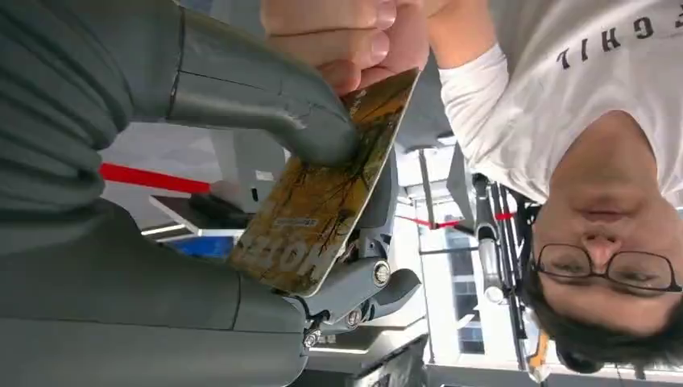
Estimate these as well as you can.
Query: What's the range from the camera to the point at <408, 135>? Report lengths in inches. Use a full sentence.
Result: The z-distance from the camera to the point at <408, 135> is 116.4 in.
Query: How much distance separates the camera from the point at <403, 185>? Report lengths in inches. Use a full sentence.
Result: The point at <403, 185> lies at roughly 181.7 in from the camera.
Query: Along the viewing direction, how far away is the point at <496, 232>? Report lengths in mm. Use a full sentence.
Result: Looking through the camera, the point at <496, 232> is about 1466 mm away.
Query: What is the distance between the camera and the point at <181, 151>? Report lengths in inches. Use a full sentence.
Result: In camera coordinates, the point at <181, 151> has a depth of 119.9 in.
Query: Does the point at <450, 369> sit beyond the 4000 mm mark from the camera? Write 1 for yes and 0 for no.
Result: 0
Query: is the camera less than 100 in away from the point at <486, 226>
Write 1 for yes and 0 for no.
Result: 1
